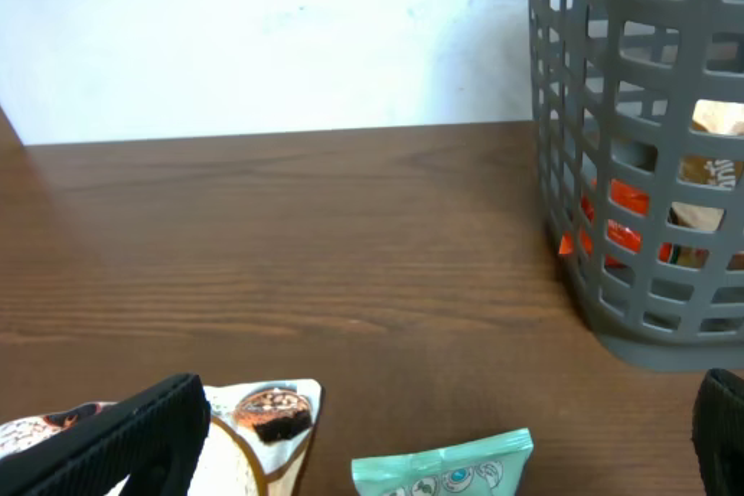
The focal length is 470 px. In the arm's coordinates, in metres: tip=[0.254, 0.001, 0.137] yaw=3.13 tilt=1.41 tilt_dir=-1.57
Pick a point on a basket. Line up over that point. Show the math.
Basket: pixel (736, 294)
Going straight down, the gripper lands: below the picture
Gap right in the picture ≈ 0.149 m
Gap up in the picture ≈ 0.114 m
Picture right, in the arm's axes = (cos(yaw), sin(yaw)) = (cos(3.13), sin(3.13)) = (-1.000, 0.012)
Picture up, in the arm's axes = (-sin(yaw), cos(yaw)) = (-0.012, -1.000)
Move = gap right · picture right + gap up · picture up = 0.149 · (-1.000, 0.012) + 0.114 · (-0.012, -1.000) = (-0.150, -0.112) m
New position = tip + move = (0.254, 0.001) + (-0.150, -0.112) = (0.104, -0.111) m
Distance to move = √((-0.150)² + (-0.112)²) = 0.187 m
Lined up to begin with (within 0.02 m)? 0.187 ≥ 0.02, so no
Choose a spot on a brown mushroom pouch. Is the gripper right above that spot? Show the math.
Brown mushroom pouch: pixel (266, 411)
Going straight down, the gripper lands: below the picture
Gap right in the picture ≈ -0.097 m
Gap up in the picture ≈ 0.099 m
Picture right, in the arm's axes = (cos(yaw), sin(yaw)) = (cos(3.13), sin(3.13)) = (-1.000, 0.012)
Picture up, in the arm's axes = (-sin(yaw), cos(yaw)) = (-0.012, -1.000)
Move = gap right · picture right + gap up · picture up = -0.097 · (-1.000, 0.012) + 0.099 · (-0.012, -1.000) = (0.096, -0.100) m
New position = tip + move = (0.254, 0.001) + (0.096, -0.100) = (0.350, -0.099) m
Distance to move = √(0.096² + (-0.100)²) = 0.139 m
Lined up (within 0.02 m)? 0.139 ≥ 0.02, so no
